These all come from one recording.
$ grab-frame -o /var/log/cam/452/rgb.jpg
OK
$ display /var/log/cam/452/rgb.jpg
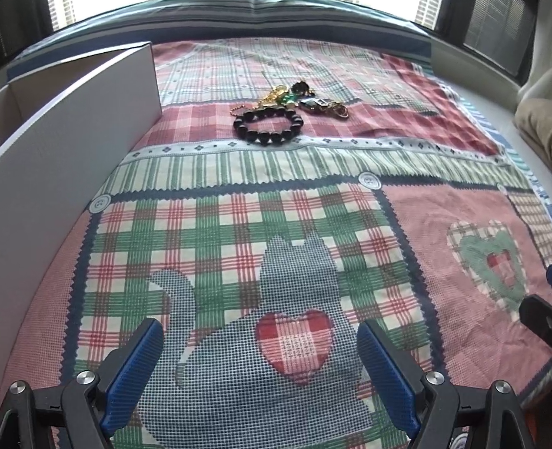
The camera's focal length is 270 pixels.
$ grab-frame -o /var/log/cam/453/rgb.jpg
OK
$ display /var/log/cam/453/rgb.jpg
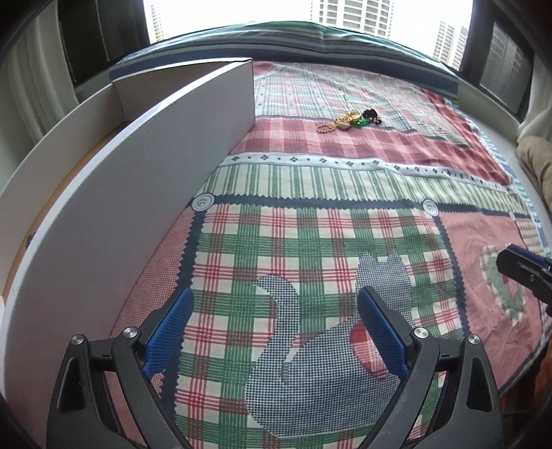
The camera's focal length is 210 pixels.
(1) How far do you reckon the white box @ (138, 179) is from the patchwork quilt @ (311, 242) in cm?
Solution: It comes to 13.9 cm.
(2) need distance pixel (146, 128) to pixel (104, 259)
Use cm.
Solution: They're about 9.2 cm apart.
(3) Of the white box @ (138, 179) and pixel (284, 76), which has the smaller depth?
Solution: It looks like the white box @ (138, 179) is nearer.
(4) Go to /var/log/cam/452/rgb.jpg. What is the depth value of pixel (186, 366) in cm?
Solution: Looks like 12.6 cm.
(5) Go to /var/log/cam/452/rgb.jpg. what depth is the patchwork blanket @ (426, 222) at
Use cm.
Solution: I'd say 21.1 cm.
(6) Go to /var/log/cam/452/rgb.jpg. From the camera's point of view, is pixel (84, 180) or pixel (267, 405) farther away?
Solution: Pixel (84, 180) is the farther one.
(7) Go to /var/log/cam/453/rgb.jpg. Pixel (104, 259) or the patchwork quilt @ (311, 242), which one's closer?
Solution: Pixel (104, 259) is nearer.
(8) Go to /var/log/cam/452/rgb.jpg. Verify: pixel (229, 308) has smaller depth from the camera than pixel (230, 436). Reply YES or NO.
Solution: NO
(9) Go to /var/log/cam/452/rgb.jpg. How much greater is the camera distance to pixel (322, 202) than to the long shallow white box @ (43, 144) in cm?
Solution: Around 8.6 cm, I think.
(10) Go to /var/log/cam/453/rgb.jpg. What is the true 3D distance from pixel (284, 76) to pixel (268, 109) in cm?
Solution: Close to 18.9 cm.
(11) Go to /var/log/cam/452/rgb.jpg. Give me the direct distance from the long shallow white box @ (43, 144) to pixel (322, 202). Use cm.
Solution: Roughly 21.6 cm in a straight line.
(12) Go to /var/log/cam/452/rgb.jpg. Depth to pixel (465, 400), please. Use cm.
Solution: About 5.5 cm from the camera.
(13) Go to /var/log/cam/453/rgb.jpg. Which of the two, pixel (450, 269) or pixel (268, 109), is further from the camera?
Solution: That's pixel (268, 109).
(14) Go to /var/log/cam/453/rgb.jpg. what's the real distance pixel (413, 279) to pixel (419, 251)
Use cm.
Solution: Best guess: 3.0 cm.
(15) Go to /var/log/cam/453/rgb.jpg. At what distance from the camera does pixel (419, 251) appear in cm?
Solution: It's 16.0 cm away.
